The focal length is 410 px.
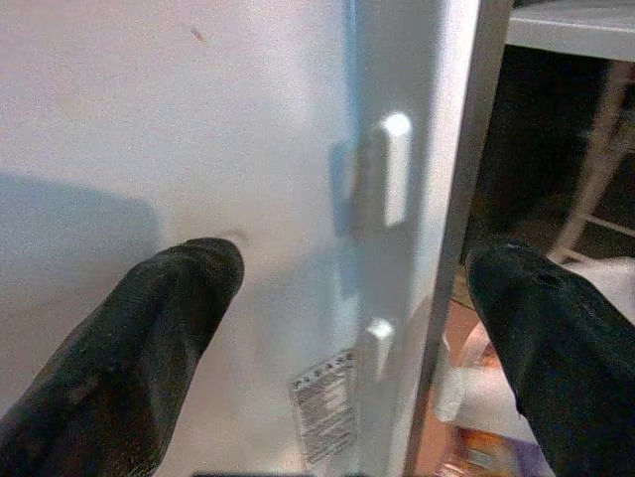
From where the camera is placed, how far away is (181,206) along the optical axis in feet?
0.334

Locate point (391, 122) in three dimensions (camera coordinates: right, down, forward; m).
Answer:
(0.021, -0.034, 0.118)

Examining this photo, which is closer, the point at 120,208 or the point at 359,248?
the point at 120,208

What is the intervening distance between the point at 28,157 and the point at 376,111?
0.087 m

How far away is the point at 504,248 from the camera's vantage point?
8.9cm

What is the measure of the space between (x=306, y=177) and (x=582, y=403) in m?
0.092

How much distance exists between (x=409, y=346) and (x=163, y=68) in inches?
5.20

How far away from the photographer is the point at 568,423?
0.066 metres

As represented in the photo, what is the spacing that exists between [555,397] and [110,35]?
10.6cm

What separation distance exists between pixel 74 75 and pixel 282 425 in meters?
0.172

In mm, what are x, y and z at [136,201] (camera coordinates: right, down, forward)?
(-43, -9, 95)

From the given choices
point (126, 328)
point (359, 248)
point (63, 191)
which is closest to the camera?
point (126, 328)

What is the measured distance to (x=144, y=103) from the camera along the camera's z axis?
8.8 cm

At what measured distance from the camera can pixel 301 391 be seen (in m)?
0.193

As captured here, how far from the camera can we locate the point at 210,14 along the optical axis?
0.091 meters

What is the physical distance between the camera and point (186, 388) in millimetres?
77

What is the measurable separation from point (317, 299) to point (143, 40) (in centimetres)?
11.2

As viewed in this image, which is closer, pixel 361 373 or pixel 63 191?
pixel 63 191

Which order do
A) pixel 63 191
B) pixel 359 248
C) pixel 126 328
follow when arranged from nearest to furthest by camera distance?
pixel 126 328 → pixel 63 191 → pixel 359 248

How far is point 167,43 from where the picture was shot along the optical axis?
85mm

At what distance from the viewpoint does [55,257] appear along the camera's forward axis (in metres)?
0.090

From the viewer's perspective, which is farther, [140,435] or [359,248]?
[359,248]

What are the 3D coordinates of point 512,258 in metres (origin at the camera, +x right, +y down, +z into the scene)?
(0.040, 0.004, 0.085)
